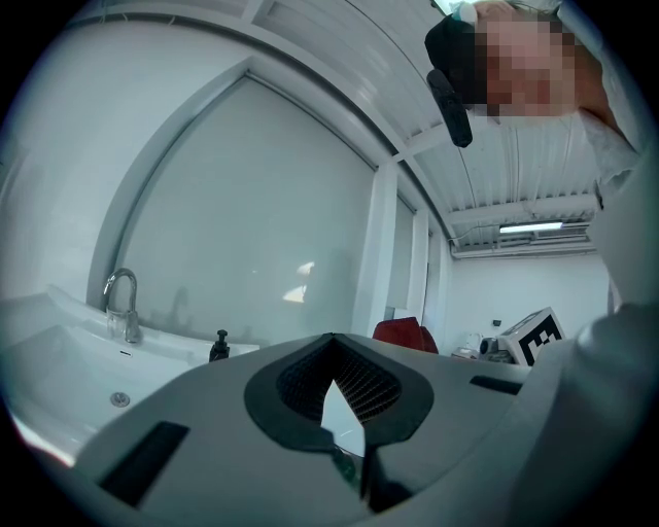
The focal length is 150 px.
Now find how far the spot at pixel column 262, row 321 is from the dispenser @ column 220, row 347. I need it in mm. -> approx 340 mm
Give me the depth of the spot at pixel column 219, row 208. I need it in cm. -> Its depth is about 69.5 cm.
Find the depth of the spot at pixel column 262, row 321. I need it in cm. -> 80.6 cm or so.
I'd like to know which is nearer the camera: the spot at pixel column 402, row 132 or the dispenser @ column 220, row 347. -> I'd say the dispenser @ column 220, row 347.
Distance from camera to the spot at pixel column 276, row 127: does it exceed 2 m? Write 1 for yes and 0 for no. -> 0
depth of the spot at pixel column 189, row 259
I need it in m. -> Its depth is about 0.596 m.
